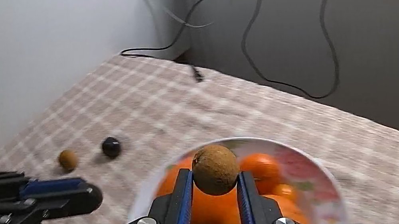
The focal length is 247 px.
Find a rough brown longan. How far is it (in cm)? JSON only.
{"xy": [216, 169], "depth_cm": 11.5}
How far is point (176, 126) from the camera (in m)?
0.308
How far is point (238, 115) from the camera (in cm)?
30.9
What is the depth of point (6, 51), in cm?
30.7
